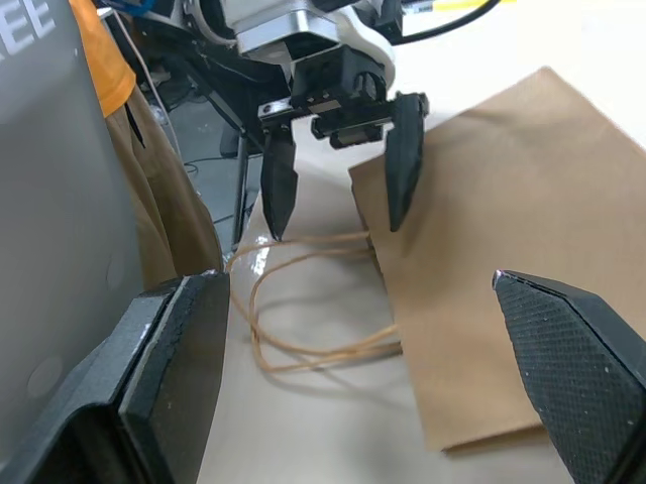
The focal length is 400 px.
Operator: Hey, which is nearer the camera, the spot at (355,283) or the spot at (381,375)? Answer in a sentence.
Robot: The spot at (381,375) is closest.
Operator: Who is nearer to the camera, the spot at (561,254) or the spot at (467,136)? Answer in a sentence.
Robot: The spot at (561,254) is nearer.
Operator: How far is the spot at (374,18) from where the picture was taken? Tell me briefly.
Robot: 23.5 cm from the camera.
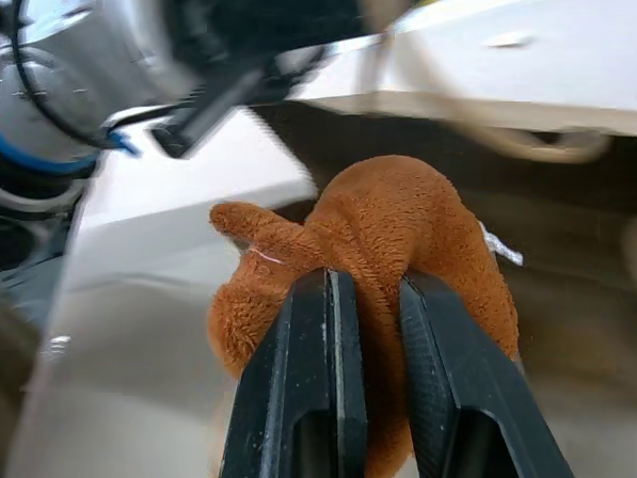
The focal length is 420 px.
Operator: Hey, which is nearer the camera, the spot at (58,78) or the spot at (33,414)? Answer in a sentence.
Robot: The spot at (58,78) is closest.
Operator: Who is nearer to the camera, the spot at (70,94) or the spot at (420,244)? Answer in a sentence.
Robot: The spot at (420,244) is nearer.
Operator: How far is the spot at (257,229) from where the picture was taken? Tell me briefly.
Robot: 10.6 cm from the camera.
